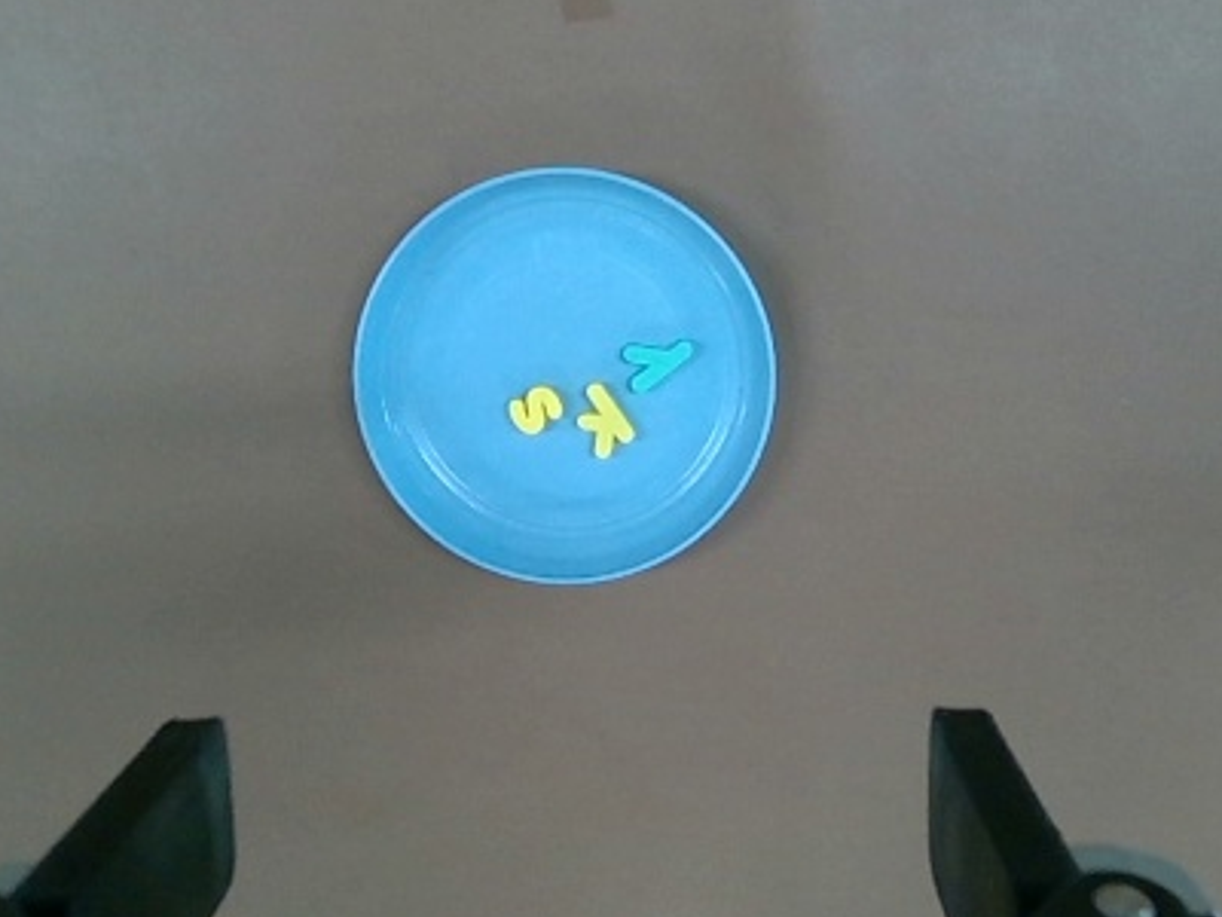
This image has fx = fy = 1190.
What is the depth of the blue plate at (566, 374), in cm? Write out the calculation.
Physical size ≈ 19.7 cm
Edge pixels: (355, 375), (774, 375)
Size in pixels = 774 - 355 = 419 px
Distance from the camera = focal length · physical size / size in pixels = 1190 · 19.7 / 419 = 55.9 cm
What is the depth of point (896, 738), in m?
0.596
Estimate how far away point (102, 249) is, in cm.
57.3
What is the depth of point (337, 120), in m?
0.567
